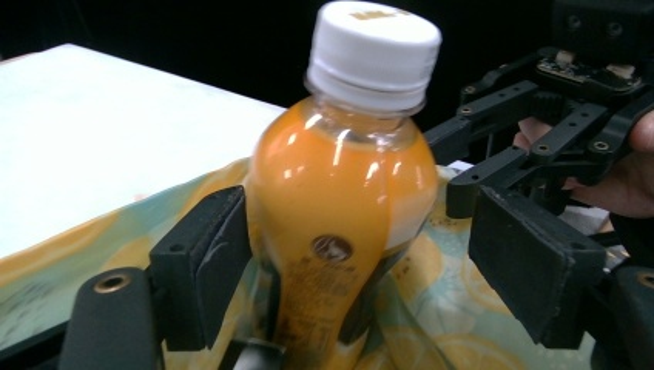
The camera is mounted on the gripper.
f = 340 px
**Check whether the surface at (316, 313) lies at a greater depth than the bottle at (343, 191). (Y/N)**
Y

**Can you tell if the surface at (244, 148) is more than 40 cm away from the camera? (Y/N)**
N

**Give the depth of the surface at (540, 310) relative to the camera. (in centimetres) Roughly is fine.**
7 cm

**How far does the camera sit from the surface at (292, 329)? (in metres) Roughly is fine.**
0.12 m

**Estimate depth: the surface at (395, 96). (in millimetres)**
80 mm

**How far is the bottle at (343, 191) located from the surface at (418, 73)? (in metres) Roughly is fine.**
0.03 m

